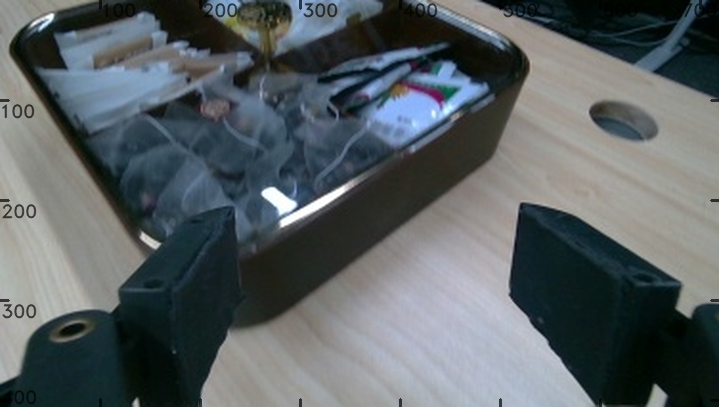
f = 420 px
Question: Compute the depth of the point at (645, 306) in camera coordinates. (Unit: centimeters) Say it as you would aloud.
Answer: seven centimetres

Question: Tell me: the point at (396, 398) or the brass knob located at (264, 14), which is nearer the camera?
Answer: the point at (396, 398)

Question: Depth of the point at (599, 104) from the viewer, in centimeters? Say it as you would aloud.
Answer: thirty-four centimetres

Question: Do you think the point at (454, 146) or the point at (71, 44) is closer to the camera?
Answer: the point at (454, 146)

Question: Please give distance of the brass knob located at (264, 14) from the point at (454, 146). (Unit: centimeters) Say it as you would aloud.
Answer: thirteen centimetres

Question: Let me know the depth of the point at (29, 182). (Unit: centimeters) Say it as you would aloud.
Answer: twenty-six centimetres

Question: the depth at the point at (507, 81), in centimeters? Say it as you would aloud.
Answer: twenty-five centimetres

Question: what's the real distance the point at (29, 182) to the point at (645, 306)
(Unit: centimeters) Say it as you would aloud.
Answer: thirty-two centimetres

